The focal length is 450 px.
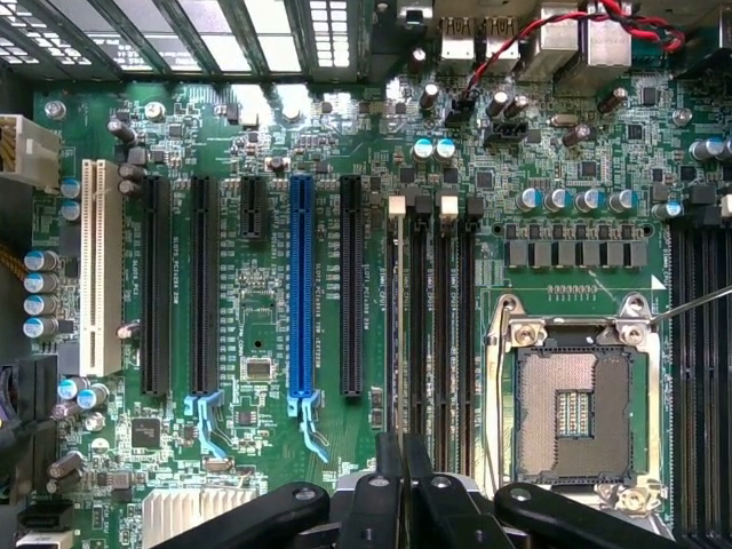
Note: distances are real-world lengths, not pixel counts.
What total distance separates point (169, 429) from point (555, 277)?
178 mm

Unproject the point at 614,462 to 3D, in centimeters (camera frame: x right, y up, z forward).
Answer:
(10.8, -7.9, 19.2)

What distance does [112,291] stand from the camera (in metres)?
0.182

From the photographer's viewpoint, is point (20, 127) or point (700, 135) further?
point (700, 135)

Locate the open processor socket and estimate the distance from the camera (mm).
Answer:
(571, 413), 192 mm

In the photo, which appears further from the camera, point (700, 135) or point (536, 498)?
point (700, 135)

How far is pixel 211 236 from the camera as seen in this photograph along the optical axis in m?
0.188

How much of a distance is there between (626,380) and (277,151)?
0.592ft

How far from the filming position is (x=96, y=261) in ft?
0.580

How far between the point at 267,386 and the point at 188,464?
4.7cm

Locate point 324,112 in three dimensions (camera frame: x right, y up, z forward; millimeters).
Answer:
(-18, 72, 194)

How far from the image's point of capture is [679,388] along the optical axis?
19.2 cm

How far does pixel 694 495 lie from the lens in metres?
0.193

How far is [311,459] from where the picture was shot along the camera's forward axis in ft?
0.628

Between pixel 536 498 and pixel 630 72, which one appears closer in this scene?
pixel 536 498

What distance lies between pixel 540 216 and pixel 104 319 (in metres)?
0.185

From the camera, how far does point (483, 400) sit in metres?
0.192

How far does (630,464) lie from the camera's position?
0.631ft
